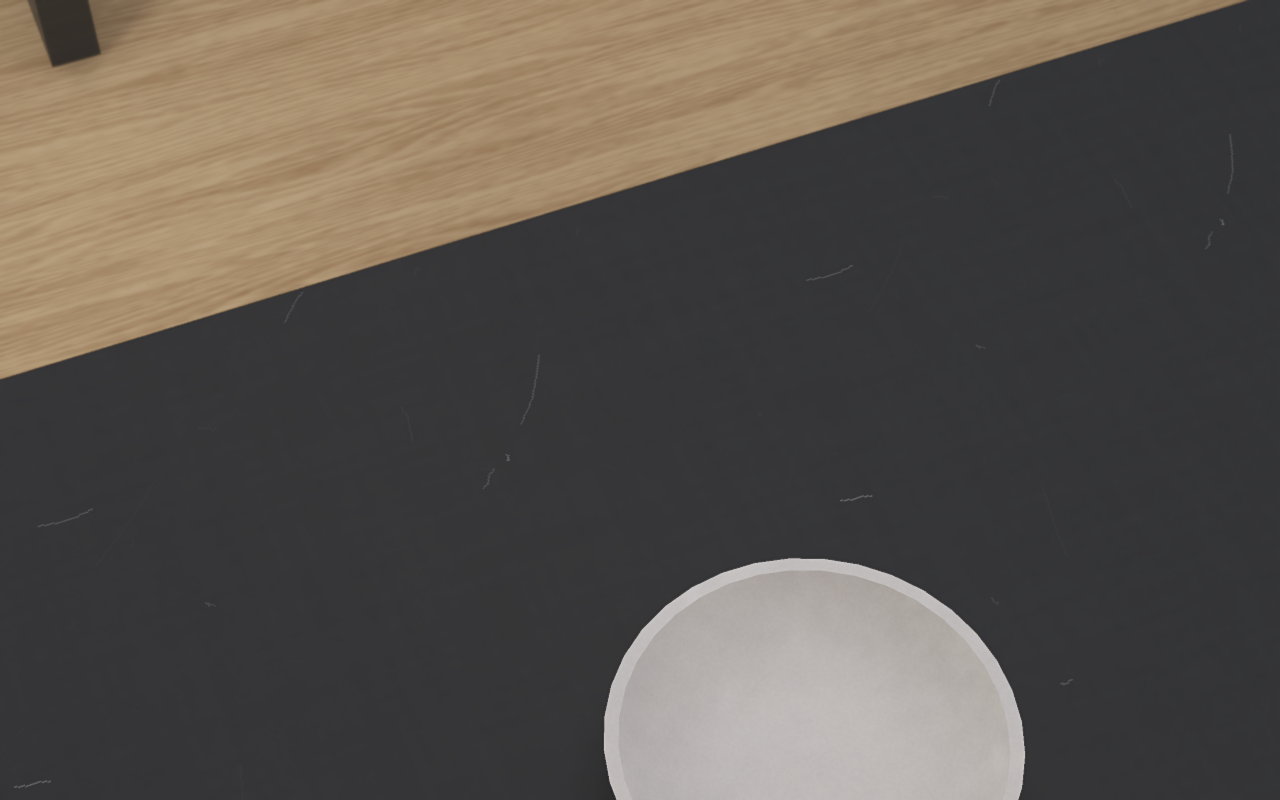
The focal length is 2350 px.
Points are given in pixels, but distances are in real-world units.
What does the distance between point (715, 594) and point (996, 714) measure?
6.4cm

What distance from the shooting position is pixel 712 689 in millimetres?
507

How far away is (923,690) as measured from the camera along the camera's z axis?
505 millimetres

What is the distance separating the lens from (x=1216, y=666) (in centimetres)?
51.9

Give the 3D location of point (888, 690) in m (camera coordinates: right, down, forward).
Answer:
(0.054, 0.063, 0.508)

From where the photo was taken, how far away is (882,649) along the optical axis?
509mm

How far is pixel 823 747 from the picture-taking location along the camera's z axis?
0.501 metres

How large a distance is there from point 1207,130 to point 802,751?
218 mm

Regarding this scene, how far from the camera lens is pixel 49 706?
1.671 feet

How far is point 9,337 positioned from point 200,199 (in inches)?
6.19

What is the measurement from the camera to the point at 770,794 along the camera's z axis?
495 mm

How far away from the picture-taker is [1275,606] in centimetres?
52.9

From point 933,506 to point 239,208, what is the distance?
3.454ft

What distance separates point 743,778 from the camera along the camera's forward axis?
497 millimetres

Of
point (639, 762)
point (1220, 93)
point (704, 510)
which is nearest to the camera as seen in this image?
point (639, 762)

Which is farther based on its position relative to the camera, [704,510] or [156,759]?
[704,510]

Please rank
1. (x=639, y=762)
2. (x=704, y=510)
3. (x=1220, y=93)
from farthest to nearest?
(x=1220, y=93)
(x=704, y=510)
(x=639, y=762)

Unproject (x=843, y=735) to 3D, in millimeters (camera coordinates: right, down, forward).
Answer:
(44, 72, 503)

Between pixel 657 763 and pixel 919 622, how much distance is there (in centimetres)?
6.4

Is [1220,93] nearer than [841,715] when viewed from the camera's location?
No

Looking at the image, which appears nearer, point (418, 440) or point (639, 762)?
point (639, 762)

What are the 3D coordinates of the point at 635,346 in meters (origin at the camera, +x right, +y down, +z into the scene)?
(-0.001, -0.013, 0.571)

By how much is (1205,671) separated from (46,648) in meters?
0.256
